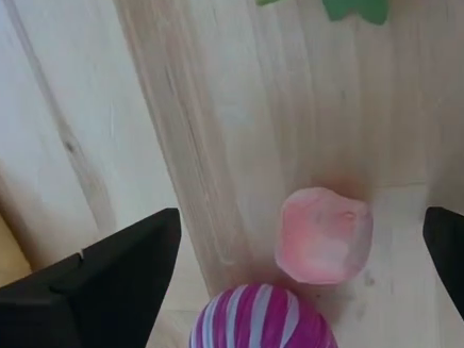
Working up from the photo's lower edge, would the pink round toy fruit at (327, 220) be met later than the purple striped ball?
a: no
b: yes

b: yes

If the arm must grab whichever item is horizontally nearer the left edge of the image, which does it take, the purple striped ball or the pink round toy fruit at (327, 220)?
a: the pink round toy fruit
b: the purple striped ball

b: the purple striped ball

If you traced a finger across the picture starting from its left side, would it hit the pink round toy fruit at (327, 220) after the purple striped ball?
a: no
b: yes

b: yes

